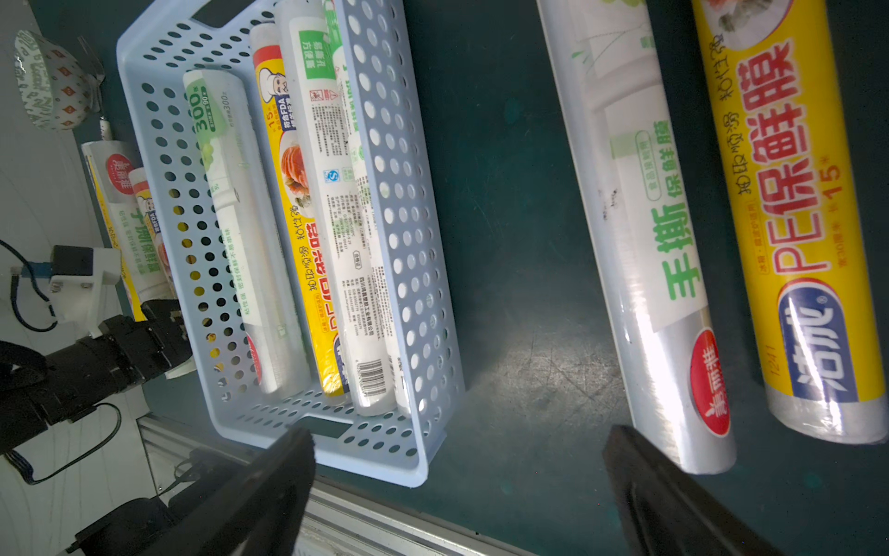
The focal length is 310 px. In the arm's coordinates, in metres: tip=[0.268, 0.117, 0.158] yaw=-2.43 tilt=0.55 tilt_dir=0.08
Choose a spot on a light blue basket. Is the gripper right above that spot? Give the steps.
Light blue basket: pixel (168, 45)
Going straight down, the gripper lands at: (552, 316)
Offset right in the image ≈ -0.309 m
Offset up in the image ≈ 0.199 m
Image right, in the arm's axes = (cos(yaw), sin(yaw)) = (cos(-2.43), sin(-2.43)) = (-0.757, -0.653)
Image up, in the arm's axes = (-sin(yaw), cos(yaw)) = (0.653, -0.757)
Move = offset right * image right + offset up * image up = -0.309 * (-0.757, -0.653) + 0.199 * (0.653, -0.757) = (0.364, 0.051) m
Goal = tip + move = (0.268, 0.117) + (0.364, 0.051) = (0.632, 0.168) m
Distance to move = sqrt(0.364^2 + 0.051^2) = 0.368 m
Lined up (within 0.02 m)? 0.368 >= 0.02, so no
